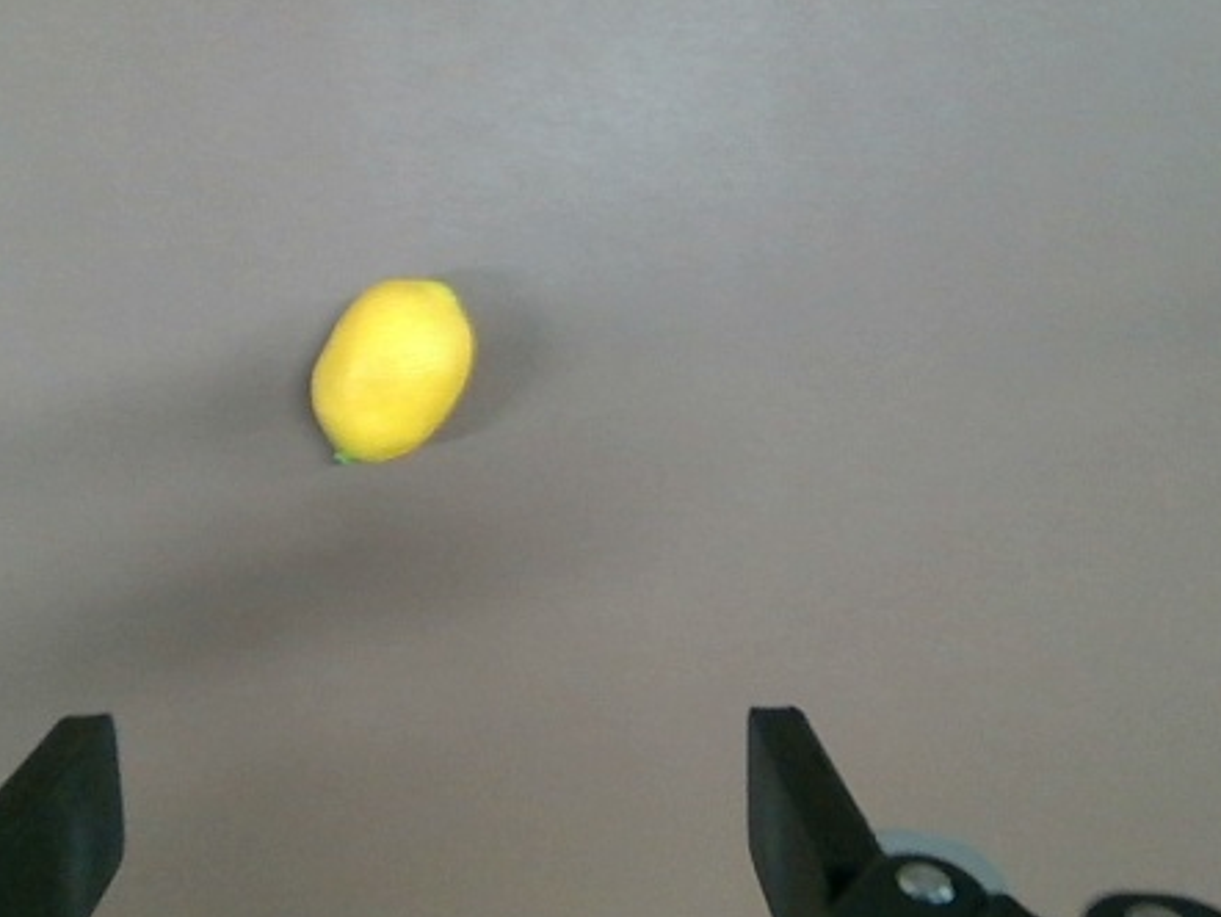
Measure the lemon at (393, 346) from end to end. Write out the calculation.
Real size ≈ 7.7 cm
Edge pixels: (393, 280), (393, 457)
Apparent size = 457 - 280 = 177 px
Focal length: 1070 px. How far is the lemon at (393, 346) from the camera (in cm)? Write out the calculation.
Distance = focal length * real size / apparent size = 1070 * 7.7 / 177 = 46.5 cm
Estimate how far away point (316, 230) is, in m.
0.501
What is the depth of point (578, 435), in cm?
51.6
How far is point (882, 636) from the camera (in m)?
0.533
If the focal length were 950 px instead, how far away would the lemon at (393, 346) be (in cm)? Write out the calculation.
Distance = focal length * real size / apparent size = 950 * 7.7 / 177 = 41.3 cm
